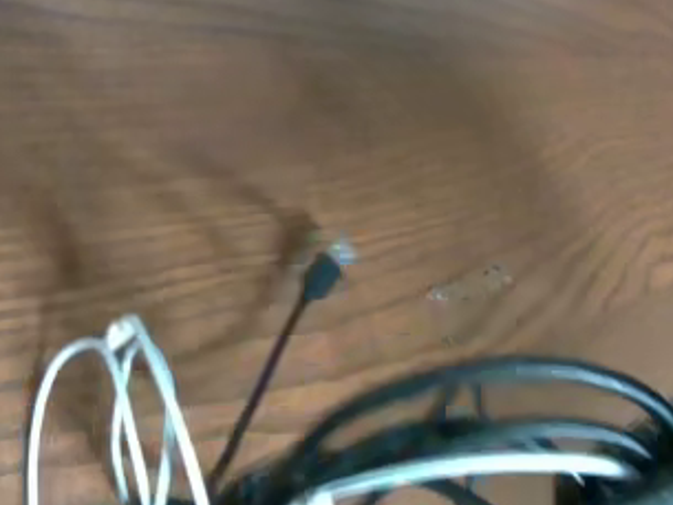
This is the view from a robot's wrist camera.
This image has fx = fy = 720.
Tell me how far into the scene the spot at (38, 439) sits, measured from the camera. Measure in metres. Tell me briefly.
I'd estimate 0.257m.
Next, the distance between the spot at (27, 305) and the spot at (199, 450). Measure in metres. Tell me briefly.
Around 0.094m, point to point.
Could you work out the distance between the small black plug at (325, 267) and the spot at (371, 126), in metres? Tell me briefly.
It's about 0.093m.
